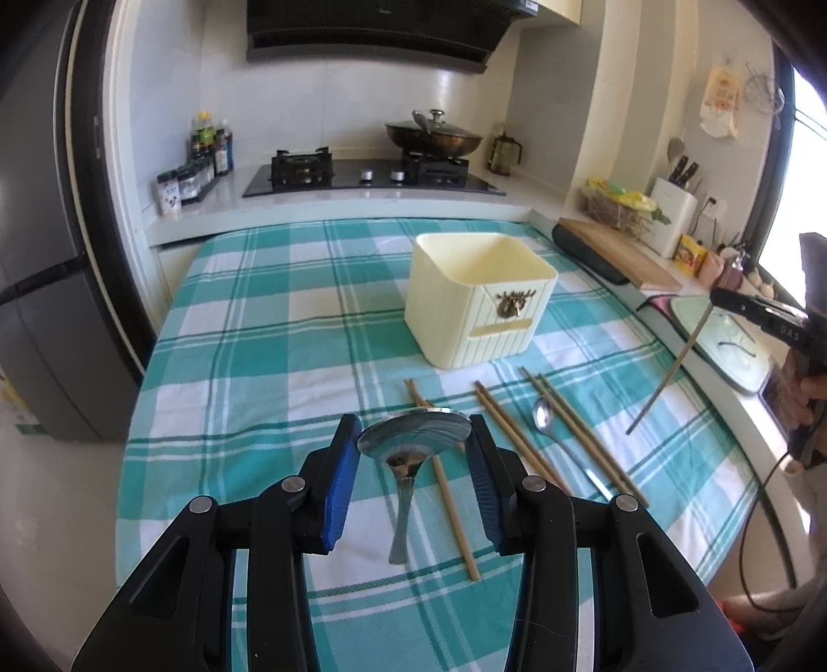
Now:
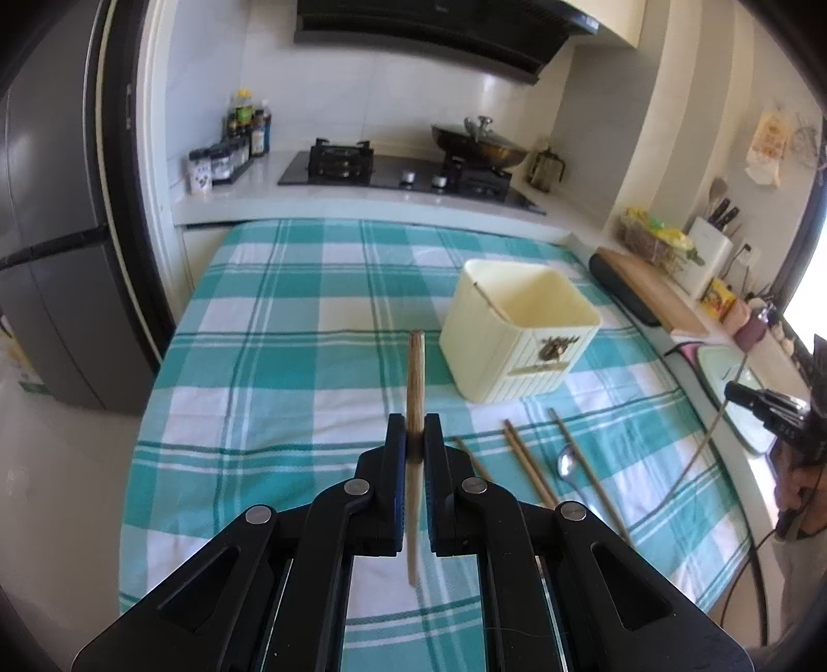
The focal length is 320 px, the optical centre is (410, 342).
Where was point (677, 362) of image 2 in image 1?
[650, 314]
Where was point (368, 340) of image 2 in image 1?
[336, 323]
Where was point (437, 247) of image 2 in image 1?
[399, 236]
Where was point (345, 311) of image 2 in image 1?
[313, 301]
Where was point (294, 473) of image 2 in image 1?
[272, 450]
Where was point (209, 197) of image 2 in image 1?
[180, 216]
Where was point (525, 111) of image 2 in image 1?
[478, 100]
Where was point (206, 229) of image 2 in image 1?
[180, 247]
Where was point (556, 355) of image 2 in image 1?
[515, 311]
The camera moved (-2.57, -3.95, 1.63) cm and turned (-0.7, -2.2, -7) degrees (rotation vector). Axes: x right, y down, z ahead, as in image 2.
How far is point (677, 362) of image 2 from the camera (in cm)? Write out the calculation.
Same point in image 1: (650, 314)
Lens distortion: too large to triangulate
Depth ≈ 46.3 cm
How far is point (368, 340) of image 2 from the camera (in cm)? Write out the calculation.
Same point in image 1: (336, 323)
Lens distortion: small
With the camera's turn undone = (336, 323) rotated by (0.7, 2.2, 7) degrees = (352, 311)
Shift in y = 311 − 340 = -29 px
Pixels from centre = 311 − 342 = -31 px
Depth = (focal length × move down − pixels from centre × move ahead) ÷ shift = (320 × (-3.95) − (-31) × 1.63) ÷ (-29) = (-1264 − (-50.53)) ÷ (-29) = -1213.47 ÷ (-29) = 41.8 cm
